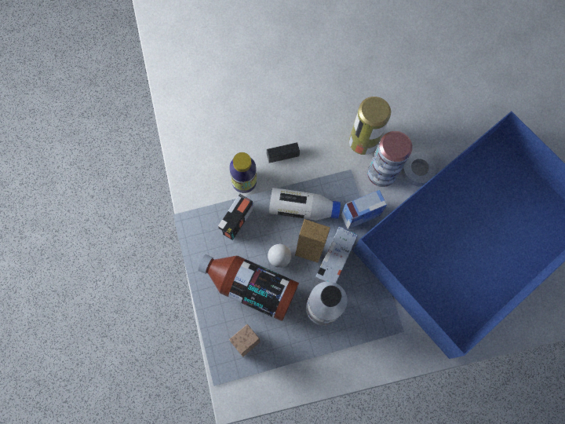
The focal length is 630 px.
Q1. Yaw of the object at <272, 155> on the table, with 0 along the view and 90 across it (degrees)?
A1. 71

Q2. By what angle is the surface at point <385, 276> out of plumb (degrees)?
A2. 0

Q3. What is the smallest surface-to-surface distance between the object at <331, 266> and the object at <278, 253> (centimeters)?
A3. 5.0

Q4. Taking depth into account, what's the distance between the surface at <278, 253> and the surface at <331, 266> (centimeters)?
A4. 9.3

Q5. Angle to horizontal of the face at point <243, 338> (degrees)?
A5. 0

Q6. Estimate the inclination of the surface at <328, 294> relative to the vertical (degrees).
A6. 90

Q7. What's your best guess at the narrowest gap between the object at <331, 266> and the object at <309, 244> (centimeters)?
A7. 0.7

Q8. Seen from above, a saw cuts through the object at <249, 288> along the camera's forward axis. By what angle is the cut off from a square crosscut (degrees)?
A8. 24

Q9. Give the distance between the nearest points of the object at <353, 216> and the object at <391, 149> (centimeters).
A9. 3.1

